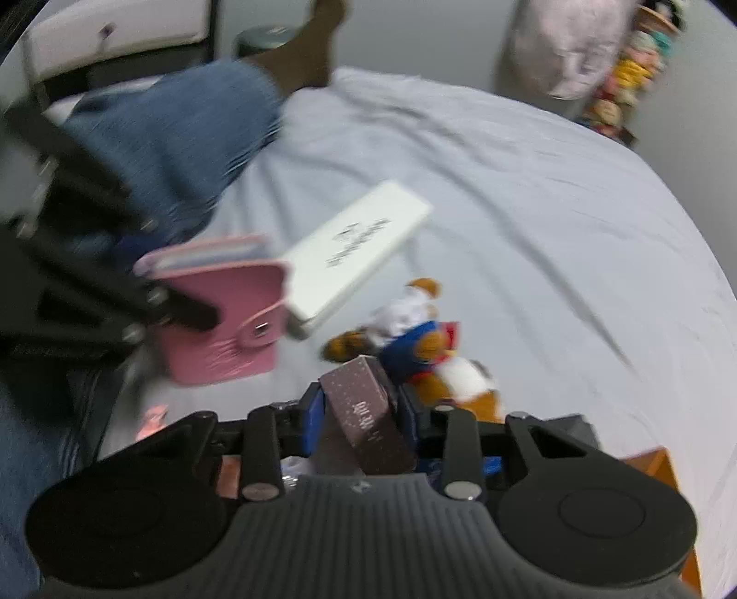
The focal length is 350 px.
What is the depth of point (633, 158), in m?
0.787
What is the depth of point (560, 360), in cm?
28.6
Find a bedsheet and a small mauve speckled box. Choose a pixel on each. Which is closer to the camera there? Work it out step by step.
Bedsheet: at (584, 288), depth ≈ 34.6 cm
Small mauve speckled box: at (354, 390), depth ≈ 13.2 cm
Comparison: 13.2 < 34.6
Closer: small mauve speckled box
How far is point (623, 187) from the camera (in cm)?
58.2
